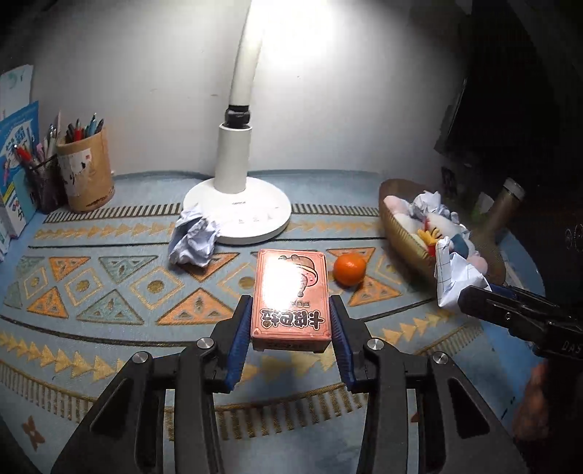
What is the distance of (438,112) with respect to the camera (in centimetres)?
37.3

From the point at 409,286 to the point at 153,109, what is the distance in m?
0.480

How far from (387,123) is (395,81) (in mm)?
95

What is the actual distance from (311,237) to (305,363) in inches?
7.05

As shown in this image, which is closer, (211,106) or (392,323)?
(392,323)

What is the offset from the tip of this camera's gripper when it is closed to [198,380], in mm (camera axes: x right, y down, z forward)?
(-29, 10, -72)

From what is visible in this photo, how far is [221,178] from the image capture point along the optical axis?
312 millimetres

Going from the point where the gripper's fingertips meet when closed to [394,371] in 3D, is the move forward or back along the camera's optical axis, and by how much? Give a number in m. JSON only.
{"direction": "back", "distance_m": 0.069}

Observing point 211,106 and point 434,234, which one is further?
point 211,106

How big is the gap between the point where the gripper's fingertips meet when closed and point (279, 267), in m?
0.022

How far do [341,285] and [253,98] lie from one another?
1.026 ft

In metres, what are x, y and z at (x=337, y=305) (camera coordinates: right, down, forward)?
(0.025, 0.032, 0.110)

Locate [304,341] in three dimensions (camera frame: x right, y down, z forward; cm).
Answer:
(0.7, 4.7, 10.1)

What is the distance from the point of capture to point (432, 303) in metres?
0.262

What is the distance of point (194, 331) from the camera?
0.594 ft

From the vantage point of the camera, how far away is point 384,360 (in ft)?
0.224

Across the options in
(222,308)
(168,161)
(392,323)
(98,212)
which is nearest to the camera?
(222,308)

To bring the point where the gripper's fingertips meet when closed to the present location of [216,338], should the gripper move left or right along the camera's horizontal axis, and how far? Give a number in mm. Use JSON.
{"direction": "left", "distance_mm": 30}

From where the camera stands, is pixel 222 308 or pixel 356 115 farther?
pixel 356 115

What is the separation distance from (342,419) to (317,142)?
0.419m

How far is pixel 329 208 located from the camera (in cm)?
38.5

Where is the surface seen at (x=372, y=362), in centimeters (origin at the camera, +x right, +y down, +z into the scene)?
(3.2, 4.5, 7.2)

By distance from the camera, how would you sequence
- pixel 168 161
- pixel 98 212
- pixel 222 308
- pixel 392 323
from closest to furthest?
pixel 222 308 < pixel 392 323 < pixel 98 212 < pixel 168 161

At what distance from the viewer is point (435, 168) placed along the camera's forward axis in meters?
0.486

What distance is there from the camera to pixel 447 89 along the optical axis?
32.9 cm

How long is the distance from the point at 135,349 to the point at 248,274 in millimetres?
147

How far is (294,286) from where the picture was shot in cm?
12.0
